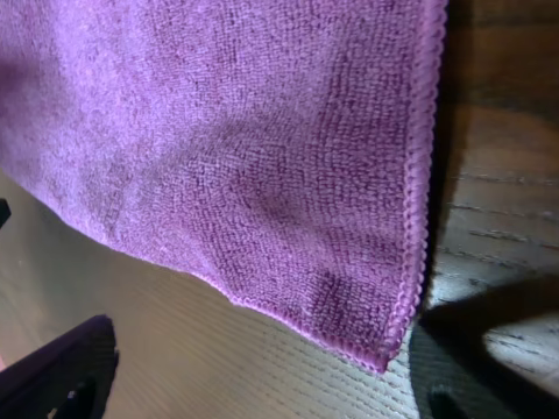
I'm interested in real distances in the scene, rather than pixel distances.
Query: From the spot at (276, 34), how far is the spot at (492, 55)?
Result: 55 mm.
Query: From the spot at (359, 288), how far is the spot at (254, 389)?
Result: 80 mm.
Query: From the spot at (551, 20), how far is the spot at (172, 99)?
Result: 112 mm.
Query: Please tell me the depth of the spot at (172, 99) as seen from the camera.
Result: 138 mm.
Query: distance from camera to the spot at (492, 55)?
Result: 74 mm.
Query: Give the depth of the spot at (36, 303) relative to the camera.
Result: 384 mm.
